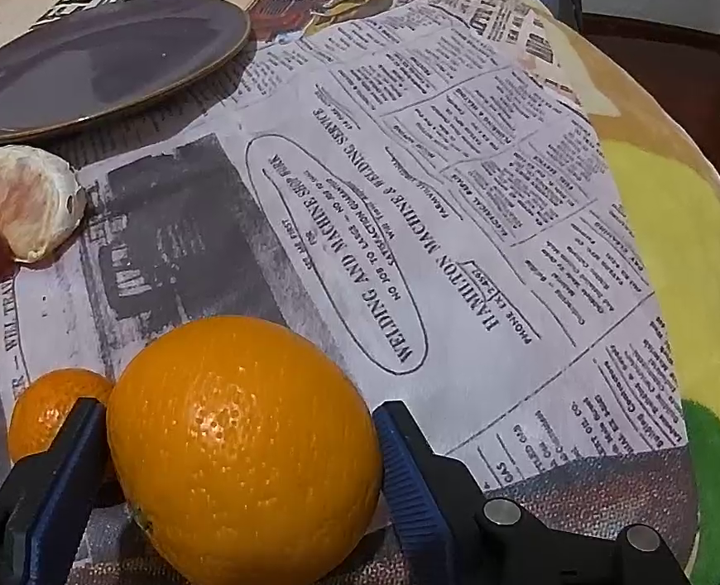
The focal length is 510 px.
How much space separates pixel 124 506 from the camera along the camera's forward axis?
0.406 ft

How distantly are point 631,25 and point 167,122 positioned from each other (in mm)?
1884

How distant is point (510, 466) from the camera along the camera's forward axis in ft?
0.45

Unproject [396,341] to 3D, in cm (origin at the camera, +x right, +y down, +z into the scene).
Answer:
(1.1, 1.5, 16.0)

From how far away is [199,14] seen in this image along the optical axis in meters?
0.29

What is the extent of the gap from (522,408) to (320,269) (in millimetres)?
82

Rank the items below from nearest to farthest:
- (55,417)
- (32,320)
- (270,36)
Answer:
1. (55,417)
2. (32,320)
3. (270,36)

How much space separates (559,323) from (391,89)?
14.4cm

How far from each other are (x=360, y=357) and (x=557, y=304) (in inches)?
2.77

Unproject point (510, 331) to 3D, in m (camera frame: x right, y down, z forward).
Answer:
(0.049, 0.012, 0.160)

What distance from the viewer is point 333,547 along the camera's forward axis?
9.6cm

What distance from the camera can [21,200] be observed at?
0.18 metres

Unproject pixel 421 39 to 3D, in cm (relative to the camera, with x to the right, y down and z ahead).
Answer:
(4.2, -14.3, 26.8)

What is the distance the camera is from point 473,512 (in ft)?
0.27

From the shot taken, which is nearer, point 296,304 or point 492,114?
point 296,304

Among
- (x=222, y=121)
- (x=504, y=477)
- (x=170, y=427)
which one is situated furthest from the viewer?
(x=222, y=121)

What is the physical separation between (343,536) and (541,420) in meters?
0.07

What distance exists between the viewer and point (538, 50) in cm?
27.3

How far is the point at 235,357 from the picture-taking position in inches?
3.91

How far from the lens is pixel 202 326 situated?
107 mm

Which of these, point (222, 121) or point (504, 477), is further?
point (222, 121)

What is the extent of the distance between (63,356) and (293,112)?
0.15 metres

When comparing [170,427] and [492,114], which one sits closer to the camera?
[170,427]
